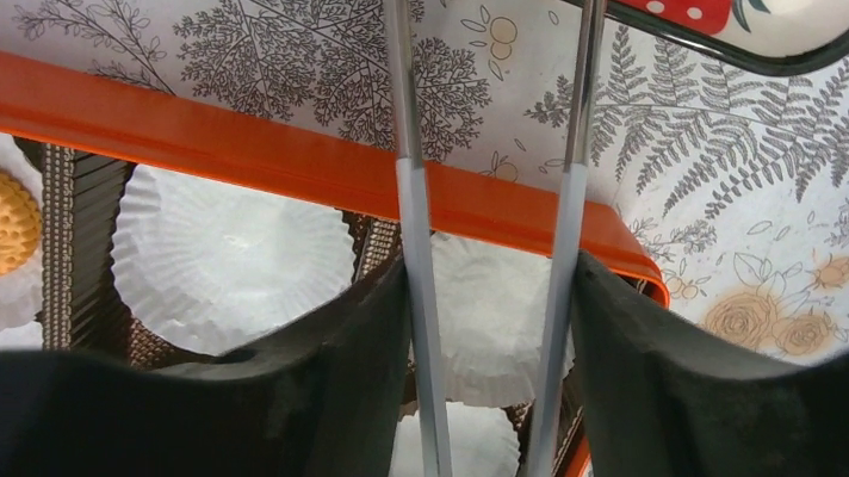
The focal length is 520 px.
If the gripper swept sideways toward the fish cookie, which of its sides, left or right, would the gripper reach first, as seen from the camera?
Right
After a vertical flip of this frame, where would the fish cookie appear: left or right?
Left
